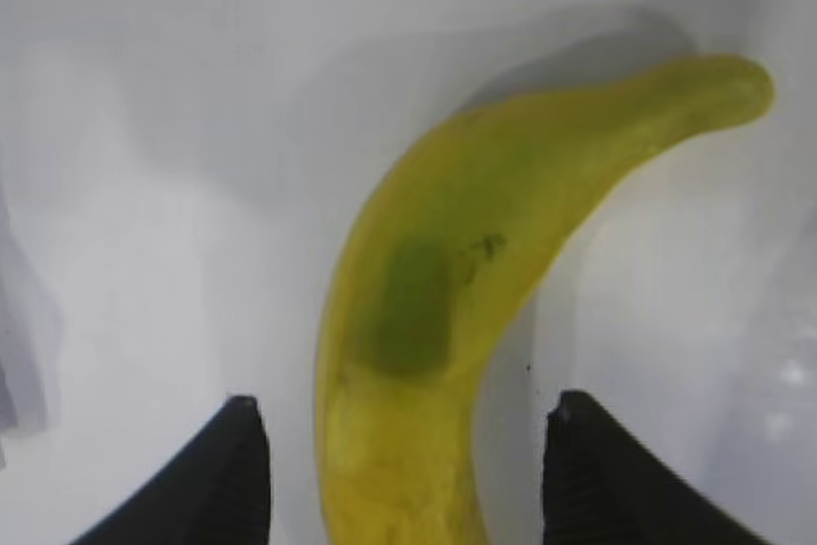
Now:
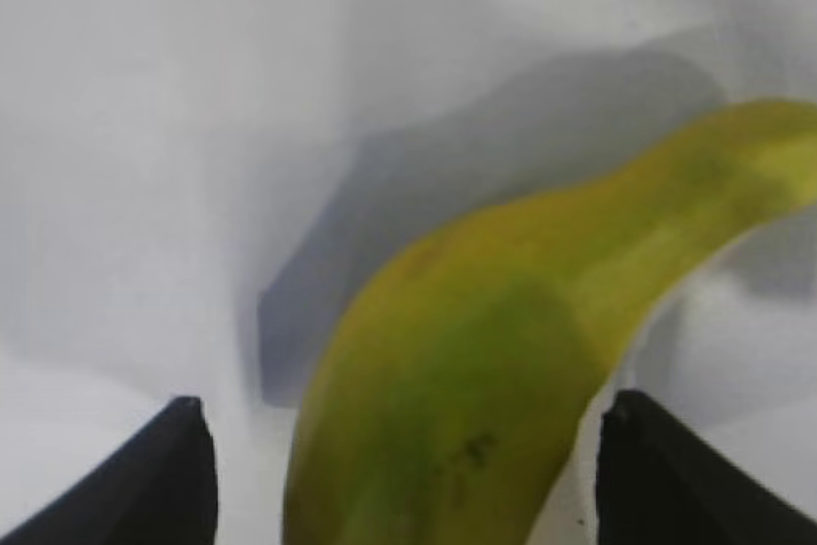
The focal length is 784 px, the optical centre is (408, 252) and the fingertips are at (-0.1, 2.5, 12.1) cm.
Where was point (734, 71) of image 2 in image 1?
[706, 32]
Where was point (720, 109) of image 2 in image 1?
[692, 57]
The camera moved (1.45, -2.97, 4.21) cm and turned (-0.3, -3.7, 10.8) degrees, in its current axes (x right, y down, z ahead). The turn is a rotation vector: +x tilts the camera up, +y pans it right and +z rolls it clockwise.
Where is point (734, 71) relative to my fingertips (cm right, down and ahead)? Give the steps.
In image 1: (706, 32)
Lens distortion: small
Corrected for the turn = (706, 32) rotated by (0.3, 3.7, -10.8) degrees = (717, -36)
Disparity in y = -36 - 71 = -107 px
Pixels from centre = -36 - 252 = -288 px
Depth = (focal length * move down - pixels from centre * move ahead) / disparity = (784 * (-2.97) - (-288) * 4.21) / (-107) = (-2328.48 - (-1212.48)) / (-107) = -1116 / (-107) = 10.4 cm
Right of the camera = (x - centre x) * depth / focal length = (734 - 408) * 10.4 / 784 = 4.3 cm
Down from the camera = (y - centre y) * depth / focal length = (71 - 252) * 10.4 / 784 = -2.4 cm
From the fingertips = (right, down, depth) - fingertips = (4.3, -2.4, 10.4) - (-0.1, 2.5, 12.1) = (4.4, -4.9, -1.7) cm
Between the fingers? no
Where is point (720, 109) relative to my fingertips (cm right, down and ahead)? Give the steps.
In image 1: (692, 57)
Lens distortion: small
Corrected for the turn = (692, 57) rotated by (0.3, 3.7, -10.8) degrees = (707, -8)
Disparity in y = -8 - 109 = -117 px
Pixels from centre = -8 - 252 = -260 px
Depth = (focal length * move down - pixels from centre * move ahead) / disparity = (784 * (-2.97) - (-260) * 4.21) / (-117) = (-2328.48 - (-1094.6)) / (-117) = -1233.88 / (-117) = 10.5 cm
Right of the camera = (x - centre x) * depth / focal length = (720 - 408) * 10.5 / 784 = 4.2 cm
Down from the camera = (y - centre y) * depth / focal length = (109 - 252) * 10.5 / 784 = -1.9 cm
From the fingertips = (right, down, depth) - fingertips = (4.2, -1.9, 10.5) - (-0.1, 2.5, 12.1) = (4.3, -4.4, -1.6) cm
Between the fingers? no
